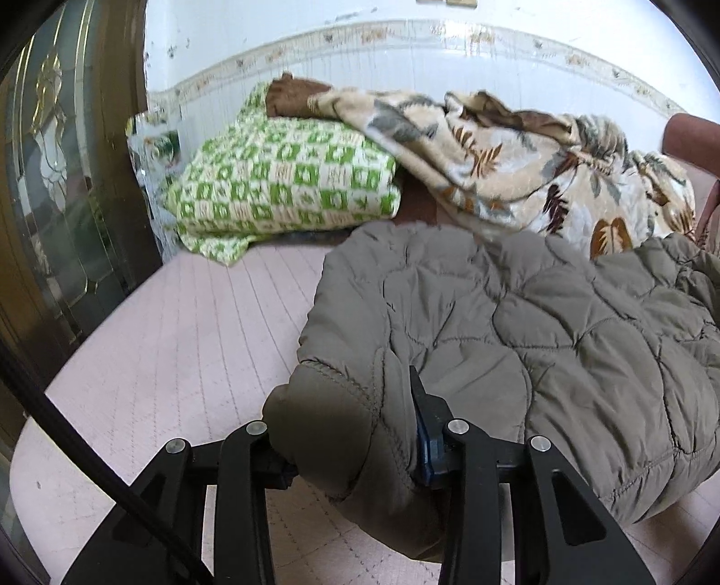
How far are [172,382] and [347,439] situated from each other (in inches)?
12.19

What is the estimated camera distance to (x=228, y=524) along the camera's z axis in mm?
38

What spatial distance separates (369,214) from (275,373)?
11.09 inches

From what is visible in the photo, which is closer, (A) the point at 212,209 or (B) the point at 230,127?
(A) the point at 212,209

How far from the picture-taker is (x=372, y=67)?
0.586 m

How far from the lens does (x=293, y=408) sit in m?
0.073

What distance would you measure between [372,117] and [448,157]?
0.474ft

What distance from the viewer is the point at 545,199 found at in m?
0.412

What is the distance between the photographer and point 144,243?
0.753 metres

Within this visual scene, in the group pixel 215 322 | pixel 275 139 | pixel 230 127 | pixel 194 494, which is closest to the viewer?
pixel 194 494

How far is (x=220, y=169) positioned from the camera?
472 mm

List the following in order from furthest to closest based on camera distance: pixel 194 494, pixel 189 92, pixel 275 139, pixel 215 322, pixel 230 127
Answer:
pixel 189 92
pixel 230 127
pixel 275 139
pixel 215 322
pixel 194 494

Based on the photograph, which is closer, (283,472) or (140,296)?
(283,472)

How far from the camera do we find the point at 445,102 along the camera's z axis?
1.831 feet

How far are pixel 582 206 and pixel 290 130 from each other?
0.581 m

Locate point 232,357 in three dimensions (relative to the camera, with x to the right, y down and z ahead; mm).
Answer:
(-158, 79, 314)

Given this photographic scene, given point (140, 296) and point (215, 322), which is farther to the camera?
point (140, 296)

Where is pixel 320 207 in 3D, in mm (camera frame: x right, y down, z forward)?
(-65, -141, 443)

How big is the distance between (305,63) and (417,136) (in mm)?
524

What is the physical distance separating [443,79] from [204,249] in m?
0.743

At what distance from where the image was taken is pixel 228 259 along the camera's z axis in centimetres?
50.5

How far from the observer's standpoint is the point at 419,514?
7.2 centimetres

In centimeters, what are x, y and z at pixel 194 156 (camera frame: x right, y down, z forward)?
(-40.4, -33.6, 53.8)
